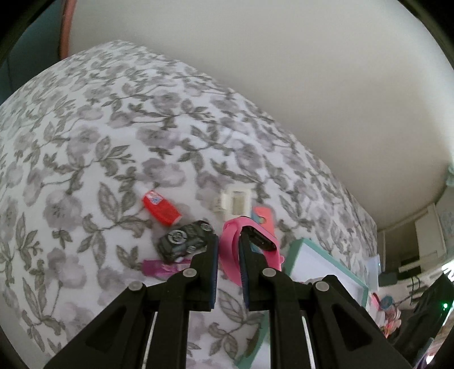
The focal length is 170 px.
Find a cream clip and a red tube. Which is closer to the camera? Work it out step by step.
Cream clip: pixel (237, 200), depth ≈ 24.6 cm
Red tube: pixel (160, 207), depth ≈ 20.3 cm
Compare the depths: 20.3 < 24.6
Closer to the camera: red tube
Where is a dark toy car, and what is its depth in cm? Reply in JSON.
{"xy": [184, 244], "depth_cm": 18.4}
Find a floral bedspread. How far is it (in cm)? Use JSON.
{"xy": [85, 148], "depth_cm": 20.2}
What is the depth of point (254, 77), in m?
0.402
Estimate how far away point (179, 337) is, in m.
0.043
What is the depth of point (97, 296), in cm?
13.7
